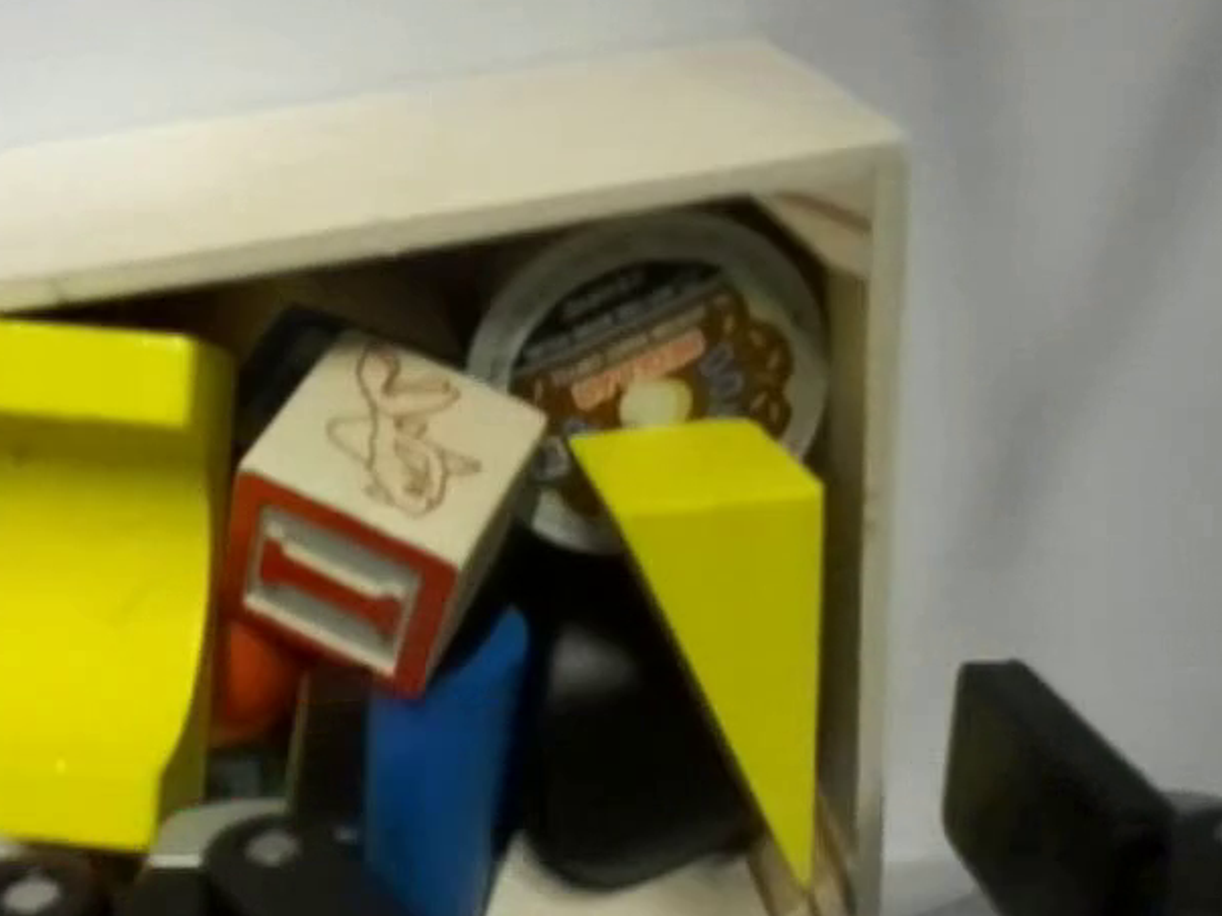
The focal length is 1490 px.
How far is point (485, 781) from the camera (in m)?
0.215
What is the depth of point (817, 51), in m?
0.225
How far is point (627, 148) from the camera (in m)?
0.179
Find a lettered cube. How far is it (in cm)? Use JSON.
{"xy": [373, 505], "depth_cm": 17.6}
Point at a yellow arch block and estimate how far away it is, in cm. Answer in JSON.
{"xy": [82, 572], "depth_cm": 18.4}
